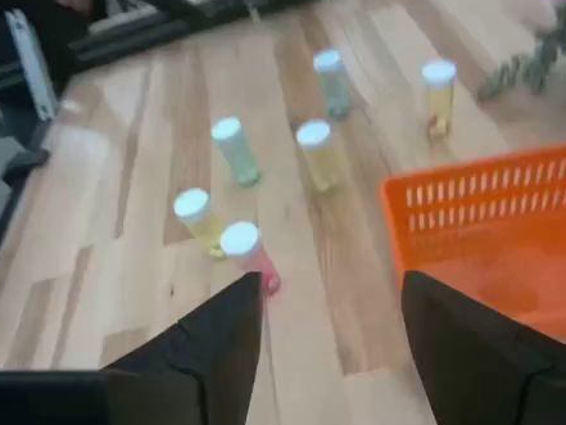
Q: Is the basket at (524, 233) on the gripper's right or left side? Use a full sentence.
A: With respect to the fingers, the basket at (524, 233) is located on the right.
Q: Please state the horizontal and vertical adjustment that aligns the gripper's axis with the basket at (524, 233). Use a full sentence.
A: In the gripper frame, pointing the fingers straight at the basket at (524, 233) calls for a shift of 150 mm to the right and 57 mm down.
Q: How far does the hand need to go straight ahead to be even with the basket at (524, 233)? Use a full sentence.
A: For the fingertips to be even with the basket at (524, 233), the arm must advance 170 mm.
